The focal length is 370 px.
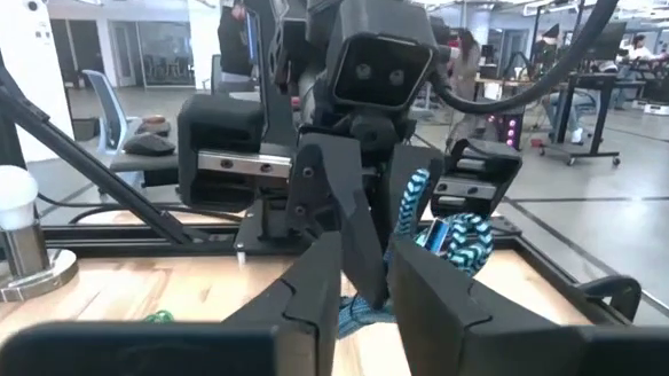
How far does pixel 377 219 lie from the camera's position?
17.9 centimetres

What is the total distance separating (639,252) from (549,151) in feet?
9.27

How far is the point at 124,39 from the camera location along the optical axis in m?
4.36

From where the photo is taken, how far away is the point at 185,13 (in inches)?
173.09

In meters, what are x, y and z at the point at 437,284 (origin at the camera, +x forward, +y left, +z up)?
(0.073, -0.020, -0.019)

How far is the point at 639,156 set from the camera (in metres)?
5.02

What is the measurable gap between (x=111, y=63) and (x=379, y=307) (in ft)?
17.30

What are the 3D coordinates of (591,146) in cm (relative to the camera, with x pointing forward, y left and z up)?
(470.8, -325.0, 52.9)

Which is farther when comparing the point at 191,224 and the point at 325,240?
the point at 191,224

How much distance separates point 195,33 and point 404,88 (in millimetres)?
4959

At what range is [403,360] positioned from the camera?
377mm

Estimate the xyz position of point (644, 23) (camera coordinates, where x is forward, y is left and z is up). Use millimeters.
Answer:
(4934, -4118, 2185)

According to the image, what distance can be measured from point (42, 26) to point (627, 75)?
6.94 m

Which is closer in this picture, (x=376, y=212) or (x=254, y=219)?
(x=376, y=212)

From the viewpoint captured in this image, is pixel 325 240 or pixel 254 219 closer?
pixel 325 240

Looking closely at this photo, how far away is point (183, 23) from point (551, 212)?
14.623 ft

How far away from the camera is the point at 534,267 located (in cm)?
54.6

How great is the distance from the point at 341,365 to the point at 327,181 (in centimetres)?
26.6

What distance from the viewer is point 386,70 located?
6.96 inches

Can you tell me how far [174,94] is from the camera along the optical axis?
450.5 cm

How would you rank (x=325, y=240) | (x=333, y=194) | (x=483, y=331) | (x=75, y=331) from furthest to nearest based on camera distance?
(x=333, y=194)
(x=325, y=240)
(x=483, y=331)
(x=75, y=331)

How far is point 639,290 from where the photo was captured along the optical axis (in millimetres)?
448

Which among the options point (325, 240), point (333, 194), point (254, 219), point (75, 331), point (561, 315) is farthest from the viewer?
point (254, 219)
